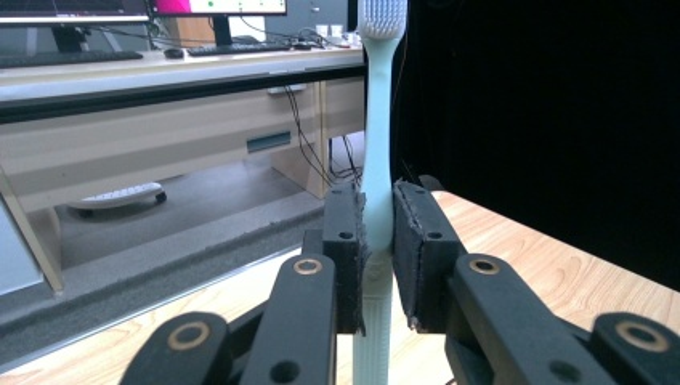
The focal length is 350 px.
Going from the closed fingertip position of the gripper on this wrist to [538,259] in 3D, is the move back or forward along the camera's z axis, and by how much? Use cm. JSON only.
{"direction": "forward", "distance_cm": 33.7}

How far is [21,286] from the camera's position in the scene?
1.233 meters

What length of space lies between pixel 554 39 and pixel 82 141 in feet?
5.055

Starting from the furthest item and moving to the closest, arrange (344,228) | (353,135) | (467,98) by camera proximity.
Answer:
(353,135)
(467,98)
(344,228)

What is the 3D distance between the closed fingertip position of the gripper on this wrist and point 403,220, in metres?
0.024

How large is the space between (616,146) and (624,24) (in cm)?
31.9

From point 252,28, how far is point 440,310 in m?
1.912

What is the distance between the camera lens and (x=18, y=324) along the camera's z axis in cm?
114.9

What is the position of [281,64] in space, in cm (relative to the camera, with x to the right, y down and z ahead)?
(-21.0, -45.6, 124.0)

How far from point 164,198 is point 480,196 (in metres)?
1.585

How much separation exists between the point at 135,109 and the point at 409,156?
3.904ft

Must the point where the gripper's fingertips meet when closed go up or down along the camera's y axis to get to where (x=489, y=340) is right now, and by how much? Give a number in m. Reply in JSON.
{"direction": "down", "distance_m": 0.017}

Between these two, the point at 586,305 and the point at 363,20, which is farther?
the point at 586,305

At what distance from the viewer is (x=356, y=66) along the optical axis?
4.324ft

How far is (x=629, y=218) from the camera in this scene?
1005 mm

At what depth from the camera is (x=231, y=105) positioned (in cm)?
139.4

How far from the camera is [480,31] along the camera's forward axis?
1249 mm

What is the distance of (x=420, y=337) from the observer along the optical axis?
0.344 m

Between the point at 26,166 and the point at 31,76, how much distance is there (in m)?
0.282

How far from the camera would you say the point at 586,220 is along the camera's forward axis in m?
1.109

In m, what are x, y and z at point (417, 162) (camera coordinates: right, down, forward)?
(0.384, -0.148, 1.729)

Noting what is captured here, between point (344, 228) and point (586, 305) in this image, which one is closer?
point (344, 228)

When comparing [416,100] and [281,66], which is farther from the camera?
[416,100]

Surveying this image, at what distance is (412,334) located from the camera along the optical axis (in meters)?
0.348

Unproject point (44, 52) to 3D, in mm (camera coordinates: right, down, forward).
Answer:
(-1228, -582, 1432)

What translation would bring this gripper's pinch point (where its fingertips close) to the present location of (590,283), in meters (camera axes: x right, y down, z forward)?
(0.287, 0.100, 0.295)

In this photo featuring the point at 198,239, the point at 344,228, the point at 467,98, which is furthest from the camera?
the point at 198,239
